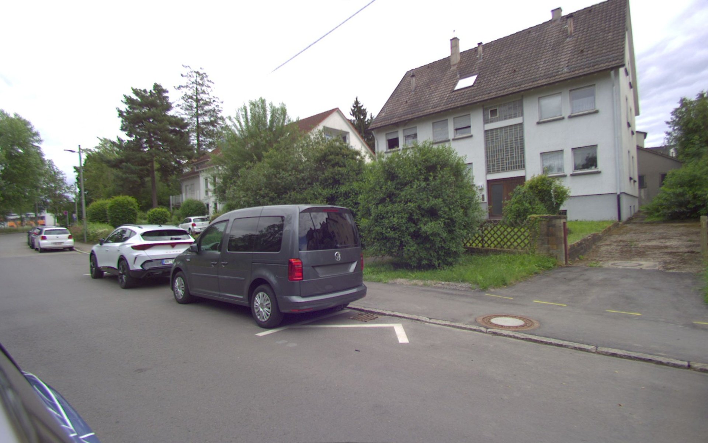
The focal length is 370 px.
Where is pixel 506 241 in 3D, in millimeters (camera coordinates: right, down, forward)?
(4827, 622, 11206)

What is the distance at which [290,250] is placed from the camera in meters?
4.98

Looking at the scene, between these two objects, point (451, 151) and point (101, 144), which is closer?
point (451, 151)

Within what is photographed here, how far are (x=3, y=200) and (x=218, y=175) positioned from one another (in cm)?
4823

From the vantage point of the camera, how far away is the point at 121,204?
99.6 ft

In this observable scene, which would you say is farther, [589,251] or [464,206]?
[589,251]

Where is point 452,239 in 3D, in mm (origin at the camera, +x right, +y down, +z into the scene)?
(2610, 463, 9246)

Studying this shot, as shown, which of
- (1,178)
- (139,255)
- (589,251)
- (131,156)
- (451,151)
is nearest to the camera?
(139,255)

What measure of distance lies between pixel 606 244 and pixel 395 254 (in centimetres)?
747

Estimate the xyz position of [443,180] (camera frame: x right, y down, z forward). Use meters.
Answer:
(2.46, -0.99, 9.49)

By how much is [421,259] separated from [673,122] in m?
28.5

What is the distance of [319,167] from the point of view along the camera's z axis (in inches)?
536

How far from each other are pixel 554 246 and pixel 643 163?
83.1ft

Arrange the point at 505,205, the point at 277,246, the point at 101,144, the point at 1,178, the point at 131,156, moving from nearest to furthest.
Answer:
the point at 277,246 → the point at 505,205 → the point at 131,156 → the point at 1,178 → the point at 101,144

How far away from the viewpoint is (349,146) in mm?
13594

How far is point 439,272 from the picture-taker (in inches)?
331

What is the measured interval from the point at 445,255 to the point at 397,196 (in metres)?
1.90

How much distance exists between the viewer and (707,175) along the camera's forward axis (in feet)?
49.3

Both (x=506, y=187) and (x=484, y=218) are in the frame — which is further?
(x=506, y=187)

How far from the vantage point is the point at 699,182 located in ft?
50.7

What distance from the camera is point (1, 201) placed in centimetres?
5788

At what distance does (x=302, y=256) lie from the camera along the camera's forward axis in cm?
500

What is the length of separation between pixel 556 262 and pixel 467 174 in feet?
10.9
